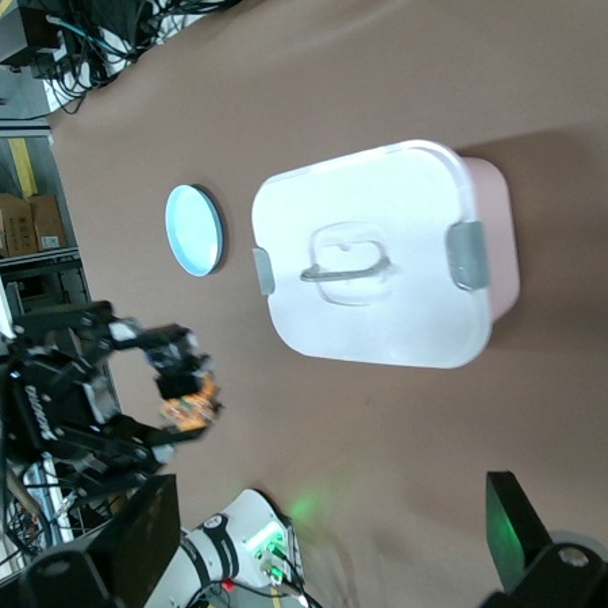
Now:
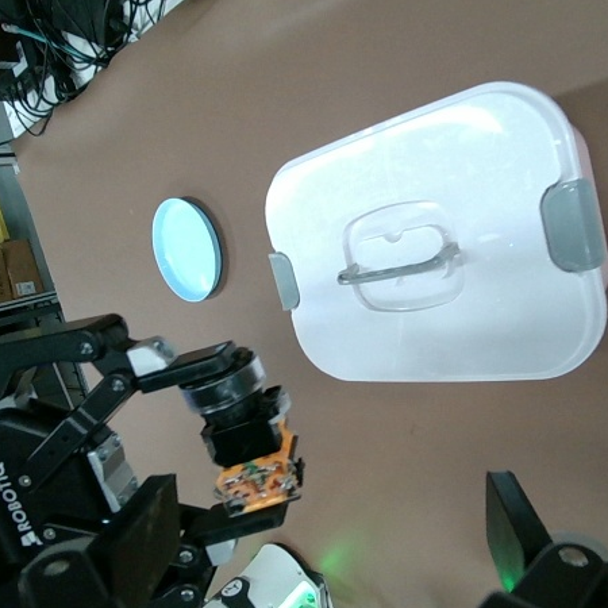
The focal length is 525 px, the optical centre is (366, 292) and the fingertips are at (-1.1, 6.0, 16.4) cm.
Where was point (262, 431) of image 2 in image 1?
[190, 380]
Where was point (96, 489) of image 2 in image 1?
[88, 407]
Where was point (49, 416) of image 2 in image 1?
[62, 360]
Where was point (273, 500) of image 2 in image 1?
[198, 425]
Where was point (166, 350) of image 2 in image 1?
[136, 326]
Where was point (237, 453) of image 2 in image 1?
[174, 392]
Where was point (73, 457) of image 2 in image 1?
[76, 386]
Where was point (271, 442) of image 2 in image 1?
[194, 388]
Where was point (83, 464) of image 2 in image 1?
[81, 391]
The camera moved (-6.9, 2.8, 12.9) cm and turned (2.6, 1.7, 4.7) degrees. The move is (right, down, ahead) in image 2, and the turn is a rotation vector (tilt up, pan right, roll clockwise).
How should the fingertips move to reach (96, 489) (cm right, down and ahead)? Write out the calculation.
Same point in image 1: (88, 407)
Lens distortion: small
Without the rotation = (88, 407) rotated by (-2.6, -1.7, -4.7) degrees = (76, 458)
Shift in y = 458 - 489 = -31 px
Pixels from centre = 458 - 292 = 166 px
Depth = (focal length × move down - pixels from centre × move ahead) / shift = (525 × 2.8 - 166 × 12.9) / (-31) = (1470 - 2141.4) / (-31) = -671.4 / (-31) = 21.7 cm
Right of the camera = (x - centre x) × depth / focal length = (96 - 366) × 21.7 / 525 = -11.2 cm
Down from the camera = (y - centre y) × depth / focal length = (489 - 292) × 21.7 / 525 = 8.1 cm
Offset = (right, down, depth) - fingertips = (-11.2, 8.1, 21.7) - (-1.1, 6.0, 16.4) = (-10.1, 2.1, 5.3) cm
Is that point where the fingertips would close? no
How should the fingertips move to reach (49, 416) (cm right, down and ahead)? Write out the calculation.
Same point in image 1: (62, 360)
Lens distortion: small
Without the rotation = (62, 360) rotated by (-2.6, -1.7, -4.7) degrees = (46, 412)
Shift in y = 412 - 416 = -4 px, too small to triangulate
Depth ≈ 21.4 cm
Right of the camera ≈ -13.1 cm
Down from the camera ≈ 5.1 cm
Offset = (right, down, depth) - fingertips = (-13.1, 5.1, 21.4) - (-1.1, 6.0, 16.4) = (-12.0, -0.9, 5.0) cm
Is that point where the fingertips would close? no
